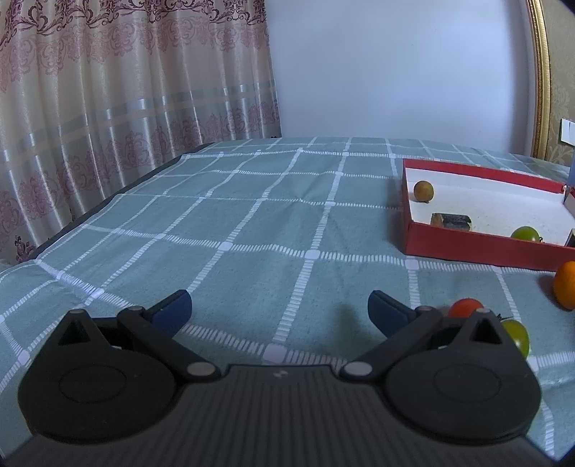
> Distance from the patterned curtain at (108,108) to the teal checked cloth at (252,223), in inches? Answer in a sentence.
Measured point to point, the teal checked cloth at (252,223) and the patterned curtain at (108,108) are 30.7 inches apart.
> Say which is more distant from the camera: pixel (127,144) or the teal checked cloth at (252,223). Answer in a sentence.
Between pixel (127,144) and the teal checked cloth at (252,223), the greater distance from the camera belongs to pixel (127,144).
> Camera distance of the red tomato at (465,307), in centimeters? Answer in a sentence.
In this image, the depth of the red tomato at (465,307) is roughly 13.5 centimeters.
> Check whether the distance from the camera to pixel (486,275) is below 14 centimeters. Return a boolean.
false
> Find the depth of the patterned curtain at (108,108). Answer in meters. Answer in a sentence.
Relative to the camera, the patterned curtain at (108,108) sits at a depth of 0.695 meters.
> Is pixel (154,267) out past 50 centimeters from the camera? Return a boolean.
false
